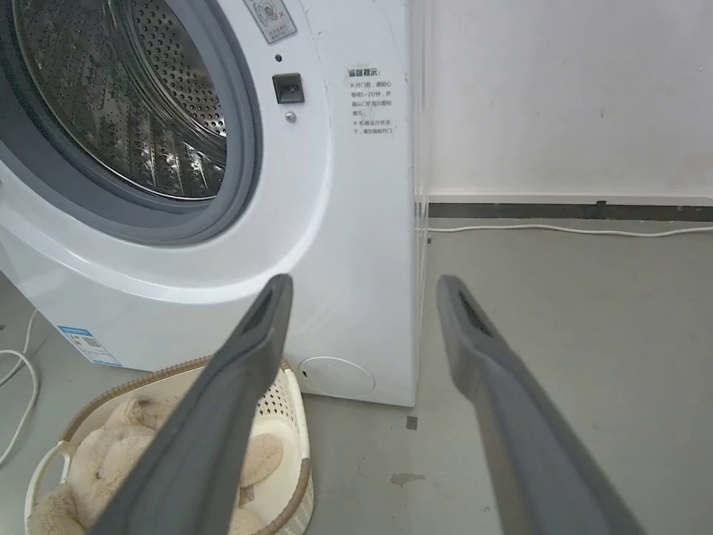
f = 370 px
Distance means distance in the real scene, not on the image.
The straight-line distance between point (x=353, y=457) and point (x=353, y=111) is 47.3cm.
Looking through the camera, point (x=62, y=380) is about 68.6cm away.
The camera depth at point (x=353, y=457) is 53.0cm.
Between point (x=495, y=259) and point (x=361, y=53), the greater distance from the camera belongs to point (x=495, y=259).
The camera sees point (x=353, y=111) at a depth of 26.4cm.
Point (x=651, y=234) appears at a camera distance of 79.3cm.
